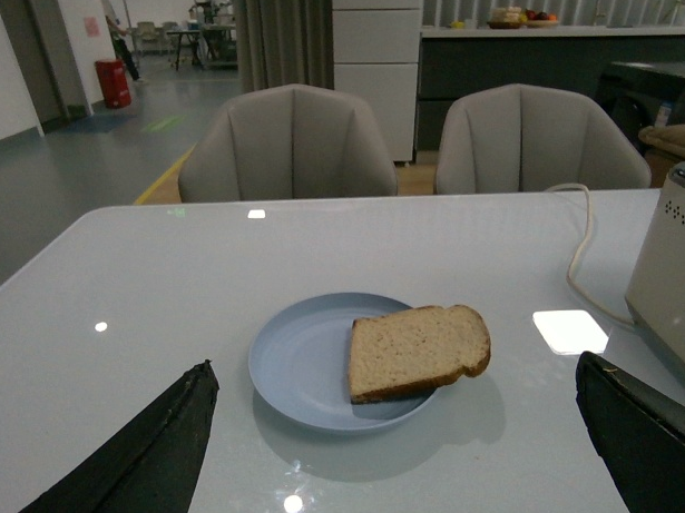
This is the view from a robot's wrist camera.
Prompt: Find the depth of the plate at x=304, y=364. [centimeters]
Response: 46.0 centimeters

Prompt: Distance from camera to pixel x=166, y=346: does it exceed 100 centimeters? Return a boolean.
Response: false

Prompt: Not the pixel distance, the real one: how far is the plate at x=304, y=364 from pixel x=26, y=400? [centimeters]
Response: 27.4 centimeters

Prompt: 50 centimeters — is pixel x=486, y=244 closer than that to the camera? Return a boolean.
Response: false

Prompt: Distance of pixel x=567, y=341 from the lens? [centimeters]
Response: 48.7 centimeters

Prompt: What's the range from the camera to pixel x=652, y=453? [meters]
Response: 0.077 meters

